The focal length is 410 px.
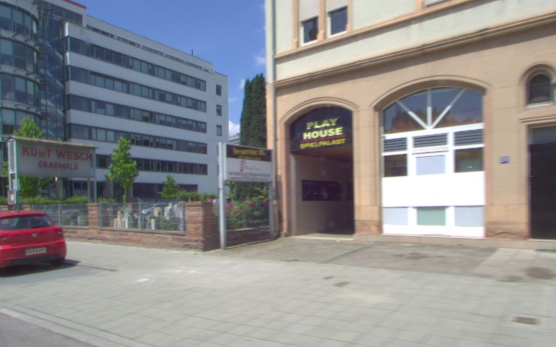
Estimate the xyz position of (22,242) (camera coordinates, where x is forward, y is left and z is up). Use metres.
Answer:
(9.44, 5.91, -1.54)

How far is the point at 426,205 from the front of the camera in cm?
1059

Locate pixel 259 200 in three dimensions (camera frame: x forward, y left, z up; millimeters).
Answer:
(13226, 592, -846)

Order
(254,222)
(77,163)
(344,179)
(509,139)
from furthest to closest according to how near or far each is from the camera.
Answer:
(77,163) > (344,179) > (254,222) > (509,139)

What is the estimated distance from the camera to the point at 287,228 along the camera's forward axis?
1318 cm

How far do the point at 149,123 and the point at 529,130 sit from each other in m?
51.3

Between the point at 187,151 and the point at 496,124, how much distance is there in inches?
2116

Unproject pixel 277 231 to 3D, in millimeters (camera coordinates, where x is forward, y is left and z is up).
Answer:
(13183, 20, -1839)

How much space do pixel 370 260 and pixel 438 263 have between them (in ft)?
4.50

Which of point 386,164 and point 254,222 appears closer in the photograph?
point 386,164

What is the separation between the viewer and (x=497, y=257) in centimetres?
807

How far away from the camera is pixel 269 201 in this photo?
13.1 m

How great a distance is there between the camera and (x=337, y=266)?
26.9ft

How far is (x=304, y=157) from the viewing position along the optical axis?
14020 millimetres

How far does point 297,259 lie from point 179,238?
4031 millimetres

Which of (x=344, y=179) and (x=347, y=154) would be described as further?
(x=344, y=179)

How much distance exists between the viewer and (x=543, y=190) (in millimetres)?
8951

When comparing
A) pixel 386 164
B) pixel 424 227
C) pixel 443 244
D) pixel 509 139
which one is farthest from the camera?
pixel 386 164

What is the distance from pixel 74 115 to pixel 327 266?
46.0m

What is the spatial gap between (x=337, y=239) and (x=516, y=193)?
5.01m

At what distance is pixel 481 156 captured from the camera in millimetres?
10090

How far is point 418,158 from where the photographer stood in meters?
10.8
